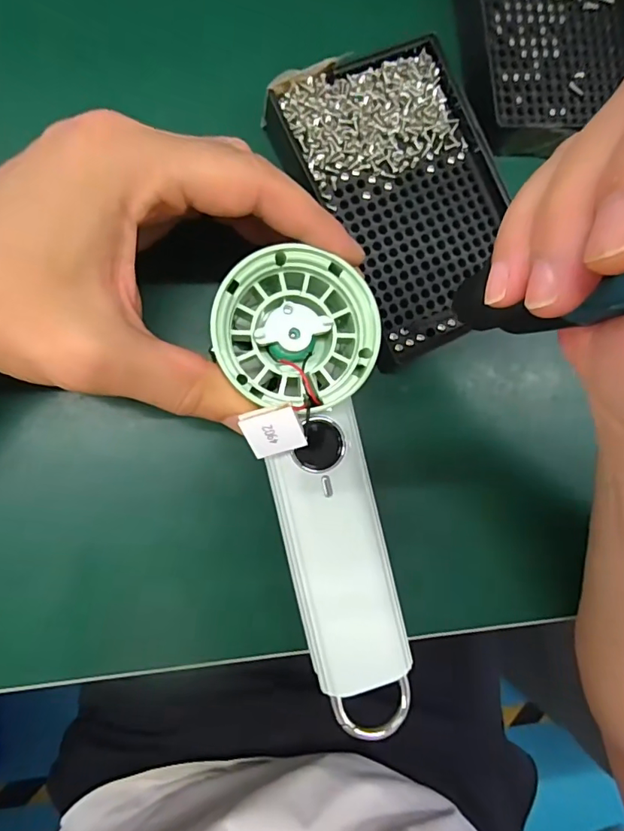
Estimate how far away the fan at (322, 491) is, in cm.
19.1
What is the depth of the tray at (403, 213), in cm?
23.4
